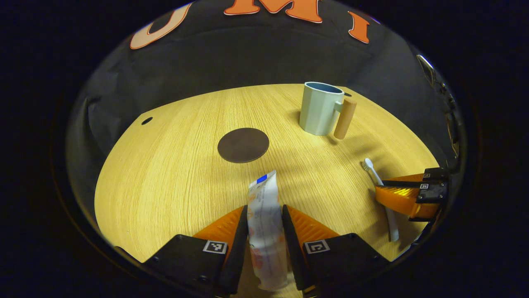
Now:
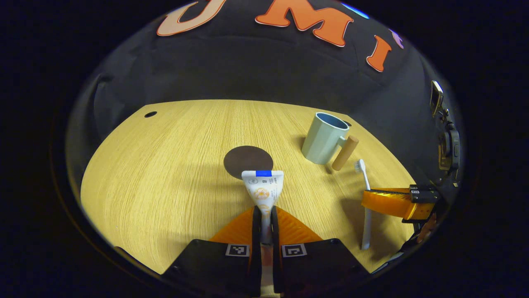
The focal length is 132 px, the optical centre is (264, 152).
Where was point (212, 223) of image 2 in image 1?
[209, 213]
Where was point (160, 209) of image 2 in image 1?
[162, 205]
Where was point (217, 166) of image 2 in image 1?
[211, 154]
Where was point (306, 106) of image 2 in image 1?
[301, 83]
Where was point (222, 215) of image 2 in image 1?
[219, 202]
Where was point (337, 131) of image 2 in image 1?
[330, 96]
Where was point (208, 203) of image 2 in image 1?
[205, 192]
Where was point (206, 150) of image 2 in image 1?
[200, 140]
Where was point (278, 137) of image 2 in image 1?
[273, 116]
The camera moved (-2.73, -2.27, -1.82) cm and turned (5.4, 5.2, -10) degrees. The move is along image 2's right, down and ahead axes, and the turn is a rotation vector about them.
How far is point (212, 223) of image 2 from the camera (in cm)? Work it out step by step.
Same point in image 1: (209, 213)
Lens distortion: too large to triangulate
Depth by eye ≈ 14.7 cm
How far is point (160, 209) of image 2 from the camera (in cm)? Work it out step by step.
Same point in image 1: (162, 205)
Lens distortion: too large to triangulate
Depth by eye ≈ 13.9 cm
